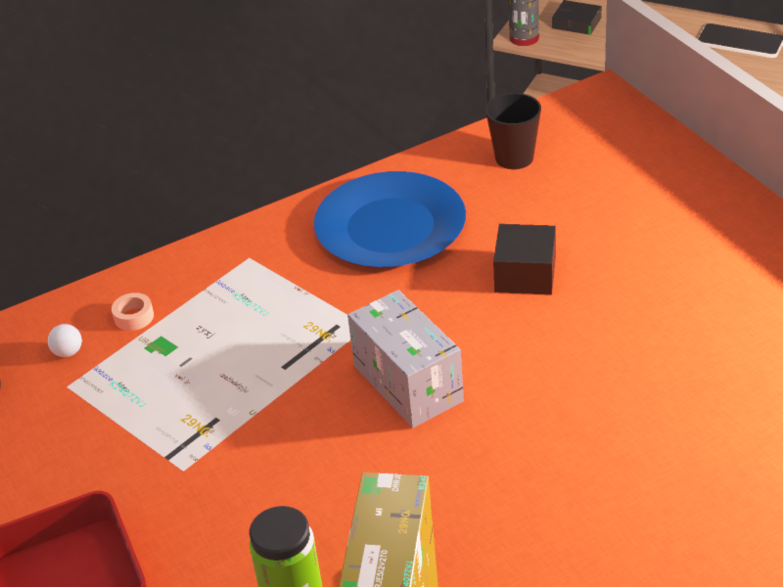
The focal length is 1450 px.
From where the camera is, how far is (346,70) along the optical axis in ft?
12.107

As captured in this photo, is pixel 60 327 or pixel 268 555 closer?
pixel 268 555

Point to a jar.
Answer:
[284, 549]

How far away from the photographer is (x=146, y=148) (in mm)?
3502

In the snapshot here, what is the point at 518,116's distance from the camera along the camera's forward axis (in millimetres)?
1978

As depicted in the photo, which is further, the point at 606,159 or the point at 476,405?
the point at 606,159

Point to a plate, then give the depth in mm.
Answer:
[390,218], 1904 mm

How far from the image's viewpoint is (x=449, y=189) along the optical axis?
1.921 meters

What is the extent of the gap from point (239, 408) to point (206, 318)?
166mm

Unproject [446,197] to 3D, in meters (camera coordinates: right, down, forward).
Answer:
(0.073, -0.127, 1.913)

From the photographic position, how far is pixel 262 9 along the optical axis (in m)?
3.951

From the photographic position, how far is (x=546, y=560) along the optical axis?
147.6 centimetres

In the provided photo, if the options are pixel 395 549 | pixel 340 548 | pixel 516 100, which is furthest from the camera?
pixel 516 100

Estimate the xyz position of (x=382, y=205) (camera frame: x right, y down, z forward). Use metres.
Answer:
(-0.012, -0.116, 1.926)

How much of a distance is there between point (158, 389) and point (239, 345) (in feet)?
0.371

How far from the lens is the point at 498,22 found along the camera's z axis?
12.492ft

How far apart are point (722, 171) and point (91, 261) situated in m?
1.676

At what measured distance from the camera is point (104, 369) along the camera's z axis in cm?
173.6

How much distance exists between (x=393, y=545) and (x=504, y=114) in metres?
0.884
